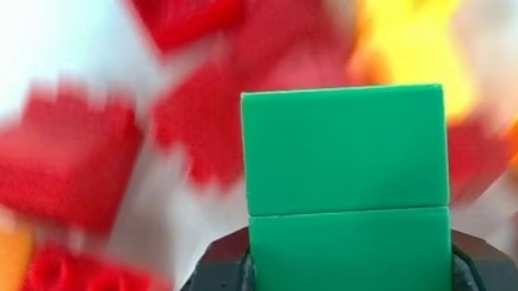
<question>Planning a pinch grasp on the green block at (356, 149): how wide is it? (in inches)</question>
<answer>0.8 in</answer>
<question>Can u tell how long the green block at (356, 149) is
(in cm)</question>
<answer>3.3 cm</answer>
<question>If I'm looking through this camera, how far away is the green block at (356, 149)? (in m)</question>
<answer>0.082 m</answer>
